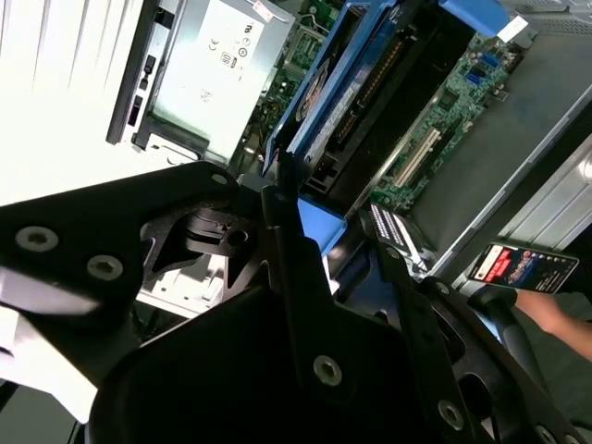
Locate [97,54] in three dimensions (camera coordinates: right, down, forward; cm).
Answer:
(-23.2, -19.6, 42.7)

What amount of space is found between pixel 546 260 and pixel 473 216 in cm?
31.1

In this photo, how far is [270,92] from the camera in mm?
433

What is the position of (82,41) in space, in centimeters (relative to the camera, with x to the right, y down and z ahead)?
(-24.6, -20.8, 42.0)

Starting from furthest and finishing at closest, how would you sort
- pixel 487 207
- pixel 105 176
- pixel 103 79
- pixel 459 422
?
pixel 105 176 > pixel 103 79 > pixel 487 207 > pixel 459 422

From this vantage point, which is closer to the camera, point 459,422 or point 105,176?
point 459,422

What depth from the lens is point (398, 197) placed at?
502 millimetres

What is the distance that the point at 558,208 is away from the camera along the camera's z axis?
0.54 meters

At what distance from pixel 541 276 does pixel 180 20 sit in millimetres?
617

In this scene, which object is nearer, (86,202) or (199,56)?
(86,202)

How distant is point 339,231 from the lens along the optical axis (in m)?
0.14

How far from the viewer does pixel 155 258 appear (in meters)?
0.09

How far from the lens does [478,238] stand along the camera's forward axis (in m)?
0.35

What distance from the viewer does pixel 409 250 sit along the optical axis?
0.42m

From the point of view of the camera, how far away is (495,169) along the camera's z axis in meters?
0.37

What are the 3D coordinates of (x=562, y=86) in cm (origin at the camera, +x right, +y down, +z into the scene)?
(24.8, -12.4, 33.5)

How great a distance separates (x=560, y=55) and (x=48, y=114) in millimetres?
589

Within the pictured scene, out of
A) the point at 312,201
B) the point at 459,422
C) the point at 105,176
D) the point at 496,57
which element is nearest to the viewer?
the point at 459,422

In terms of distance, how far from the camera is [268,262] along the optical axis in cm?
9.3

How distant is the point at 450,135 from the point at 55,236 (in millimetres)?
470

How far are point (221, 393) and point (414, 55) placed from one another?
0.12 meters

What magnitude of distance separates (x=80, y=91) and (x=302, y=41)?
0.915 feet

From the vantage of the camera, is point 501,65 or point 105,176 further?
point 105,176
